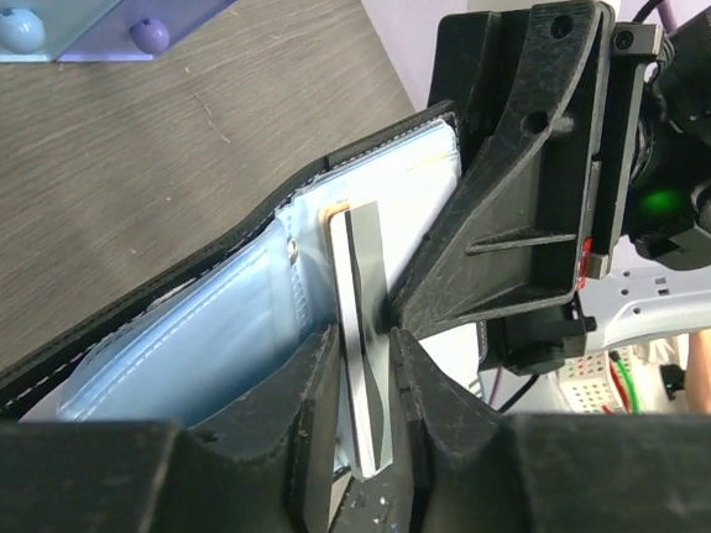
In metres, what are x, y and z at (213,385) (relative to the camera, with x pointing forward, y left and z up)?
(0.112, 0.030, -0.025)

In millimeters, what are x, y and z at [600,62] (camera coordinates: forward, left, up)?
(169, -79, 66)

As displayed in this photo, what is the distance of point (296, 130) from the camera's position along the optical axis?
455mm

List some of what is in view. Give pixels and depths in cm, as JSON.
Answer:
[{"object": "holder", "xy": [207, 329], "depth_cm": 10.8}]

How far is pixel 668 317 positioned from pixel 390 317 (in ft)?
1.237

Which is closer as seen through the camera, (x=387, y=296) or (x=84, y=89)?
(x=387, y=296)

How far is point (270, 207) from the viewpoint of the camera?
12.3cm

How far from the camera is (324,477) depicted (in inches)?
4.19

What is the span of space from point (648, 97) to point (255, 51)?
1.020ft

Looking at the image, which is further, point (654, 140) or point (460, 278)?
point (654, 140)

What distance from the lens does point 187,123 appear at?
0.350 meters

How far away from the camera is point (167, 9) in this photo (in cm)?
28.0

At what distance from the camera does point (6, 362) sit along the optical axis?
222mm

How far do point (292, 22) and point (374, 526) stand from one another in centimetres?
44.0

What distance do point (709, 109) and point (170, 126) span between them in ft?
0.960

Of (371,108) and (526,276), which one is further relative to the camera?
(371,108)

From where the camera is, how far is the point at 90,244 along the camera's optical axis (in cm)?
26.9

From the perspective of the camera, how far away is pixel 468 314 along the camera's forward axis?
0.553 ft
